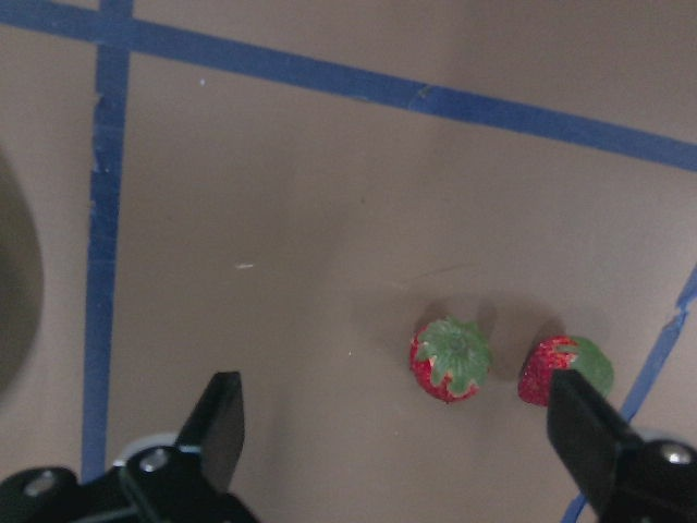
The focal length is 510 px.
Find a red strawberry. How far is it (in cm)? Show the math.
Location: (562, 353)
Edge pixels: (521, 376), (609, 360)
Size in the image = √((609 - 521)² + (376 - 360)²) = 89 px
True size ≈ 3.5 cm
Depth = focal length · true size / size in the image = 510 · 3.5 / 89 = 20.1 cm
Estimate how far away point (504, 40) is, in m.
0.170
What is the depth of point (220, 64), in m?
0.164
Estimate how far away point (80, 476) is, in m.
0.223
